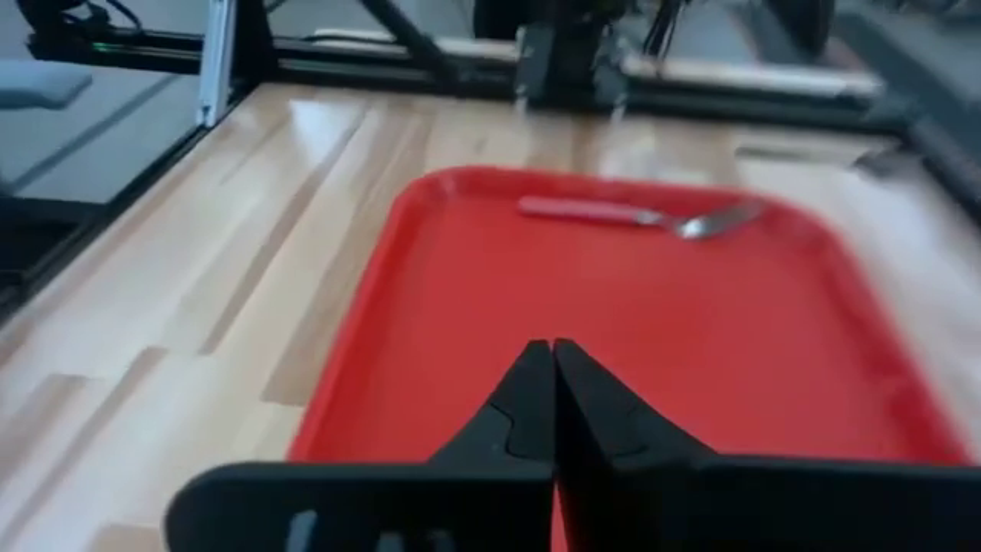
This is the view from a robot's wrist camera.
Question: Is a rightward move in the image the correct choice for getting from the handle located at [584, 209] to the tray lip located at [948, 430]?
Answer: Yes

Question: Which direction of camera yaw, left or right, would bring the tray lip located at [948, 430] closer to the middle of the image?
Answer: Right

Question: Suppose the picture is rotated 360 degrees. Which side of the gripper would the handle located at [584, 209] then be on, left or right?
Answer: Right

